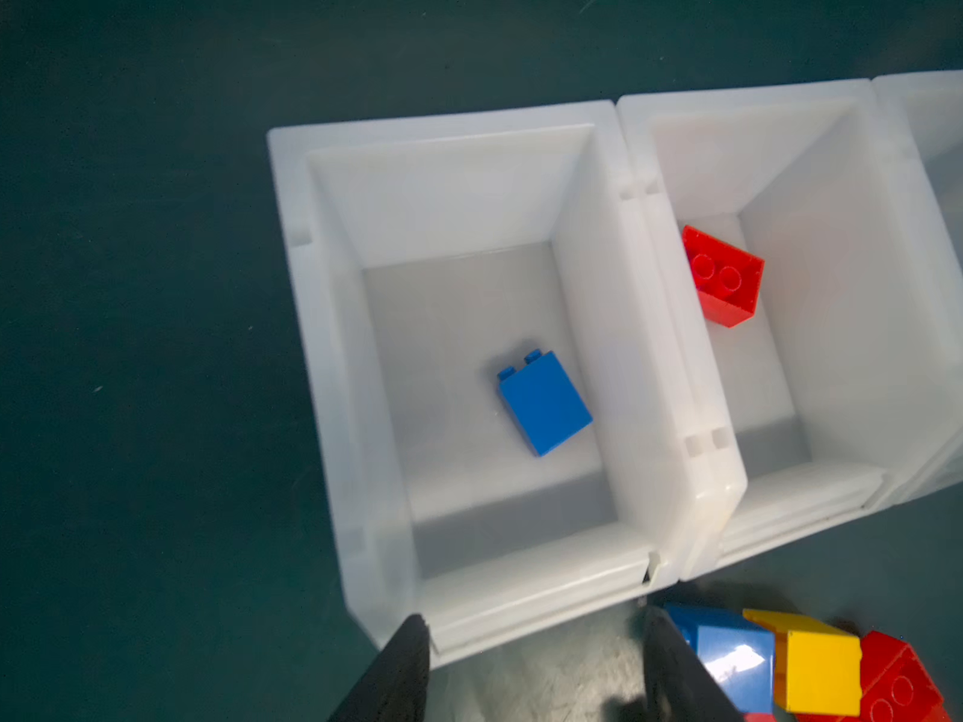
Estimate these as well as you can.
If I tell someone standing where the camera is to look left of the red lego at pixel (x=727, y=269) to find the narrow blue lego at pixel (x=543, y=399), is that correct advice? yes
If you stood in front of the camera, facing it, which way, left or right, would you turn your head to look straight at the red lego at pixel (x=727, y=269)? left
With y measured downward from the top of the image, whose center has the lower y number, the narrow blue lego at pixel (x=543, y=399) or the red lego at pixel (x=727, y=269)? the red lego
